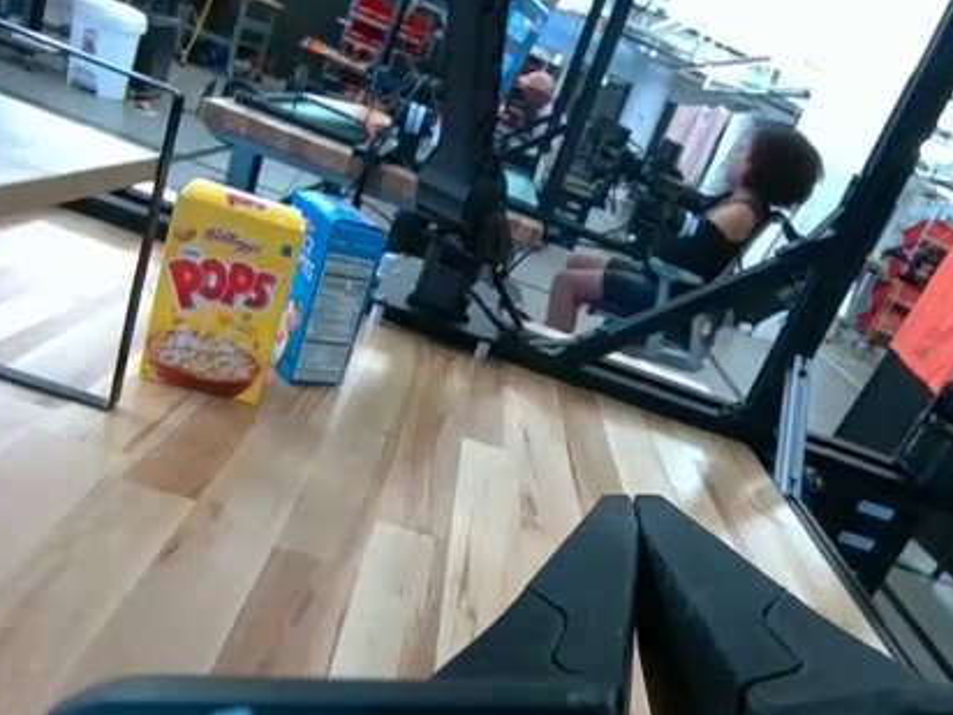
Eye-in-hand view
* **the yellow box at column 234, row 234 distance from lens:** 44cm
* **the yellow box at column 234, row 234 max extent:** 13cm
